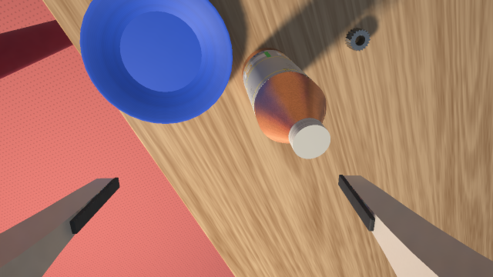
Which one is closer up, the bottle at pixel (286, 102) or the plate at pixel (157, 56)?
the bottle
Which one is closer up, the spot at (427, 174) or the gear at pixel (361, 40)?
the gear at pixel (361, 40)
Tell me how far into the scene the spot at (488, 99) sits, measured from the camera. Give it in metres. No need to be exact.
0.45m
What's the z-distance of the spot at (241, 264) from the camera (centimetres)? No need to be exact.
57cm
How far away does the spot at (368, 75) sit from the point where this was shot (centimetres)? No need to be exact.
41cm
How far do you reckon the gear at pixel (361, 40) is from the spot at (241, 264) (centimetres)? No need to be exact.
45cm
